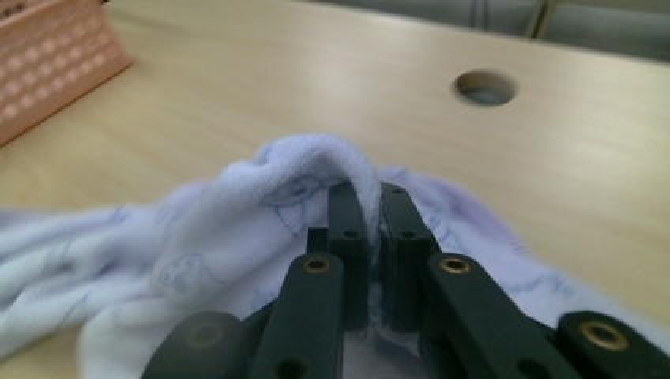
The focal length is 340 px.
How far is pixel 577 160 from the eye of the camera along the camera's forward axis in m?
0.226

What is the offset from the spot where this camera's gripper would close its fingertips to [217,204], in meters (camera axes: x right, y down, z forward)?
(-0.054, -0.001, 0.020)

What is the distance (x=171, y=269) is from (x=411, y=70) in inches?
10.21

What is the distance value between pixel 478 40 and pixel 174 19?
1.214ft

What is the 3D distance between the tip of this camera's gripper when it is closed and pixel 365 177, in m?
0.011

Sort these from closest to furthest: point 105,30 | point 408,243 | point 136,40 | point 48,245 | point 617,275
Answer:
1. point 408,243
2. point 617,275
3. point 48,245
4. point 105,30
5. point 136,40

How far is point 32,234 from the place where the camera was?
9.11 inches

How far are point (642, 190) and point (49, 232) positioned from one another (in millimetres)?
383

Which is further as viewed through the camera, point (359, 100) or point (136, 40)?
point (136, 40)

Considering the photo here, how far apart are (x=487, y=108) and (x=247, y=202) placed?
0.704ft

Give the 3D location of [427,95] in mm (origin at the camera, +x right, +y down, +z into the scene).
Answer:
(77, -78, 285)

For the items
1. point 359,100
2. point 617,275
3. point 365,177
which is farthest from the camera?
point 359,100

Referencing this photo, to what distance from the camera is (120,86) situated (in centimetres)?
35.4

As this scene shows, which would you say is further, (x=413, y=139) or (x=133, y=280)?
(x=413, y=139)

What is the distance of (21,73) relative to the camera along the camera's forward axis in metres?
0.302

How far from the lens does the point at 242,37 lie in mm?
388

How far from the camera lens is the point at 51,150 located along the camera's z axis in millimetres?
300

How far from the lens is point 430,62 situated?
31.4 cm

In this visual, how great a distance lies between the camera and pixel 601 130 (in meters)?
0.240

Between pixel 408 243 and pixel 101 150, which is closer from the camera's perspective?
pixel 408 243

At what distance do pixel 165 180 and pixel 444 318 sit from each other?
24.7 cm

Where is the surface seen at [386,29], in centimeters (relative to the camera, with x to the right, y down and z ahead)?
(5.5, -16.8, 36.0)

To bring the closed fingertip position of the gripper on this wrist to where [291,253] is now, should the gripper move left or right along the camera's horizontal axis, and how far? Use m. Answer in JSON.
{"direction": "left", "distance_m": 0.027}

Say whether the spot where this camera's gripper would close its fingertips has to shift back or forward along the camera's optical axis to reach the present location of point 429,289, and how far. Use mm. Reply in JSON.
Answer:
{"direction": "back", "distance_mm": 39}

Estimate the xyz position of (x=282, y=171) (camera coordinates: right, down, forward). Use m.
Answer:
(-0.019, -0.007, 0.128)

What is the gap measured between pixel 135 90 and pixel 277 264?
0.968 feet

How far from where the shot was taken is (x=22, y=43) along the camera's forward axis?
294 millimetres
